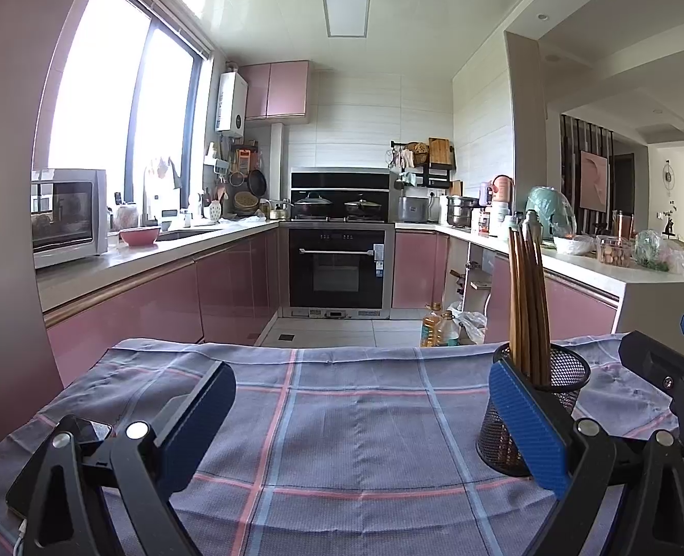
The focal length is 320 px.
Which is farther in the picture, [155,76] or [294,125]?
[294,125]

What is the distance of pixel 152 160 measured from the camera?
130.9cm

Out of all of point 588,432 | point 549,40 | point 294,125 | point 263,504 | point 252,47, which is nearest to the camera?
point 588,432

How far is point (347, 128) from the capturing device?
2.78 meters

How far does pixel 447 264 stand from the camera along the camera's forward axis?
2210 millimetres

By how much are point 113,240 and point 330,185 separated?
6.843 feet

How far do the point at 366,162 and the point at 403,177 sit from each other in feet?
1.25

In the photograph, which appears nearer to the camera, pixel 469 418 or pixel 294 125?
pixel 469 418

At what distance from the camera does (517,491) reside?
0.610 ft

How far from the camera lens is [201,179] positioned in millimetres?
2177

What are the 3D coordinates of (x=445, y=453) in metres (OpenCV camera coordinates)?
(0.093, 0.163, 0.249)

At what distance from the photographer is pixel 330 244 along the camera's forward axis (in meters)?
2.47

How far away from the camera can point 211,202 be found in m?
2.23

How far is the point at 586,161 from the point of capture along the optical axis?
2.69 meters

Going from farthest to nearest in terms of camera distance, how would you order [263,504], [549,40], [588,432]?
[549,40]
[263,504]
[588,432]

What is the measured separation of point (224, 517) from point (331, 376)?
23.1cm

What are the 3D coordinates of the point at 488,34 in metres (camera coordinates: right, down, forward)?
(1.034, -1.784, 1.607)

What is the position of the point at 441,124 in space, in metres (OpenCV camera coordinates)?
(0.954, -1.511, 2.734)

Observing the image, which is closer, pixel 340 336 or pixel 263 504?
pixel 263 504

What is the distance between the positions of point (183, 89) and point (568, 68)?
3181mm

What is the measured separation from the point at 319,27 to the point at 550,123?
104.97 inches

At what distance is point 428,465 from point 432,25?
2493 millimetres

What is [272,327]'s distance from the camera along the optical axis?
241.4cm
